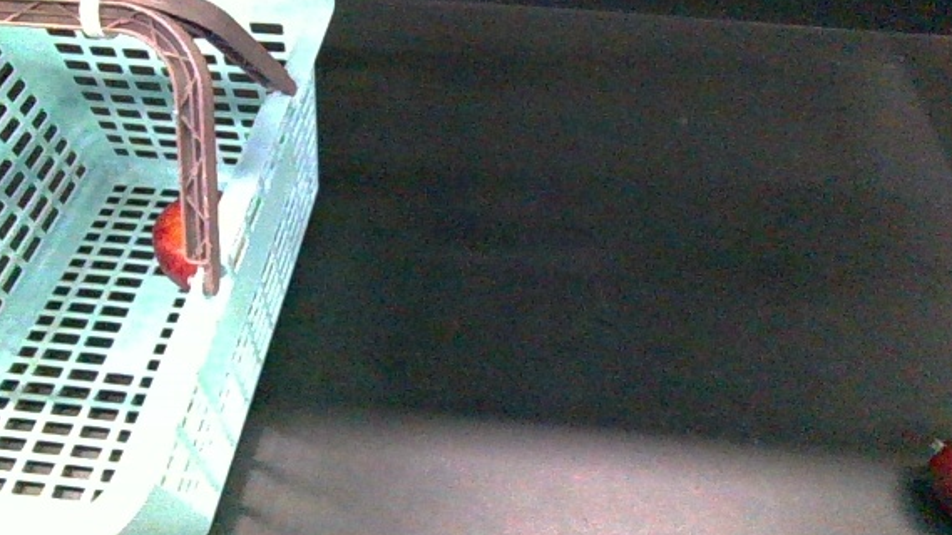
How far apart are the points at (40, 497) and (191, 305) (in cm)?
25.6
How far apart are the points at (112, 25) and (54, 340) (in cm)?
35.2
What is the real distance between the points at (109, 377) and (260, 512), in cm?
18.0
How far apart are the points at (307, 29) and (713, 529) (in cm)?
43.5
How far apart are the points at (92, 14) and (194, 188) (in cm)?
8.3
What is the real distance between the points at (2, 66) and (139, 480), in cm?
41.9
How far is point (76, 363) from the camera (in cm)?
51.8
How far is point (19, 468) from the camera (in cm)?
46.1
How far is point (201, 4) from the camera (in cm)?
28.7
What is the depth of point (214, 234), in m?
0.313
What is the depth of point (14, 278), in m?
0.531
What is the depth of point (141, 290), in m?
0.562
